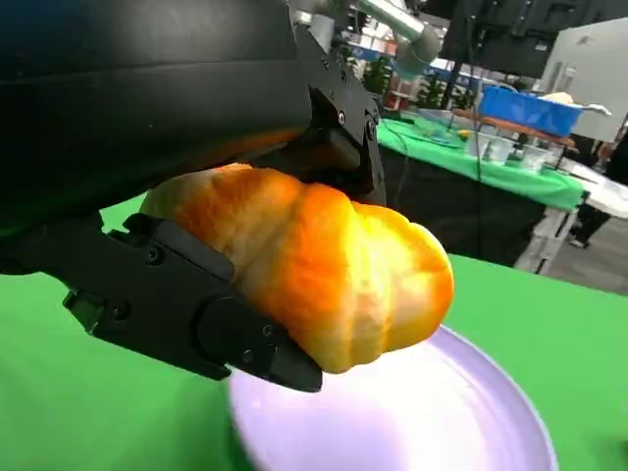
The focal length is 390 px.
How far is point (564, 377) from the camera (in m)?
0.338
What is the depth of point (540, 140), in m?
1.010
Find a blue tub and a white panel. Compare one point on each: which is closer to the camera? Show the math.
Blue tub: pixel (525, 109), depth: about 97.5 cm
White panel: pixel (594, 74), depth: about 129.6 cm
Comparison: 97.5 < 129.6
Closer to the camera: blue tub
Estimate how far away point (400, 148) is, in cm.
92.9
